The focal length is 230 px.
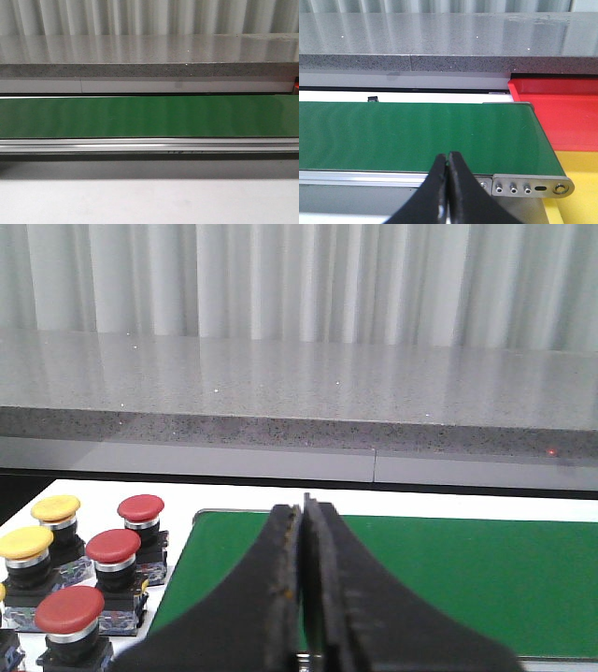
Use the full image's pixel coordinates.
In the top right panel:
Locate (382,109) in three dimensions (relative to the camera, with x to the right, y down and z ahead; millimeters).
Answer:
(-100, -3, 360)

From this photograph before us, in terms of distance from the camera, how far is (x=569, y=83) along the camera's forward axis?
0.516 metres

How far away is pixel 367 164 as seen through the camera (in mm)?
261

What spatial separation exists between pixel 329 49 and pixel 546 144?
20.15 inches

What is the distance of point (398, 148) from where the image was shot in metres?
0.284

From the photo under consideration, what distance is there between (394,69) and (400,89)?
6.4 centimetres

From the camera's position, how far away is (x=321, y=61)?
1.735 feet

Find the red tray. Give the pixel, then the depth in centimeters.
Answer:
[567, 110], 47.5 centimeters

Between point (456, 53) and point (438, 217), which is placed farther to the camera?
point (456, 53)

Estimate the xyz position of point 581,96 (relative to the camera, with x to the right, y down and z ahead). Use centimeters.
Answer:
(29.3, -3.4, 52.2)

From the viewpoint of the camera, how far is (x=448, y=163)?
10.1 cm

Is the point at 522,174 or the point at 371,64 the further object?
the point at 371,64

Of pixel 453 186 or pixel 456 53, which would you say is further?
pixel 456 53

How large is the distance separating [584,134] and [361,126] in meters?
0.363

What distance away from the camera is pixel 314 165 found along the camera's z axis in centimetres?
26.2

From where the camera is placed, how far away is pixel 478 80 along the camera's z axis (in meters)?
0.545

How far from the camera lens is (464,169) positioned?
95mm

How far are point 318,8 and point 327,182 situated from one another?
1.032m
